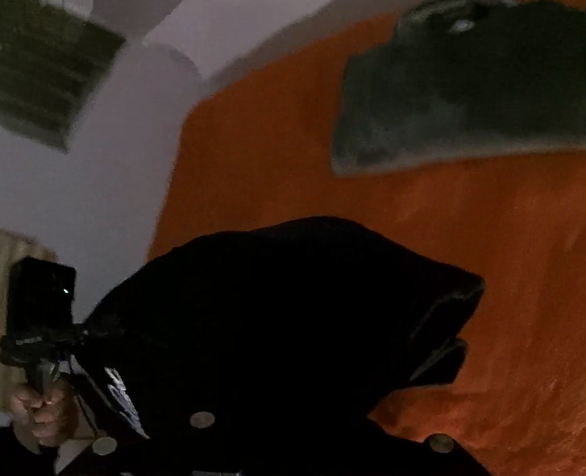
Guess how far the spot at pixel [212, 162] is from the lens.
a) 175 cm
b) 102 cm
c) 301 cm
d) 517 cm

b

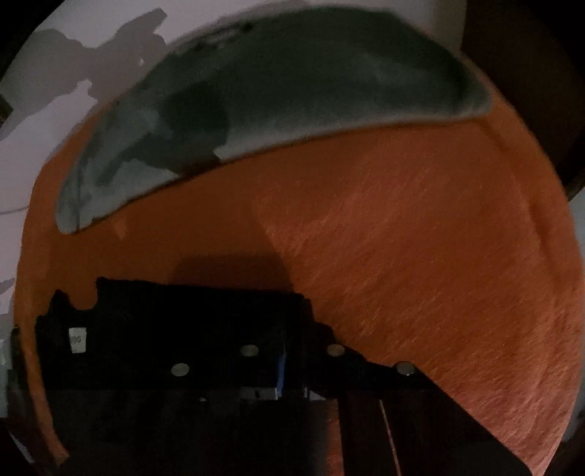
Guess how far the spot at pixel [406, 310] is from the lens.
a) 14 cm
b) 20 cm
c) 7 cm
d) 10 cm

a

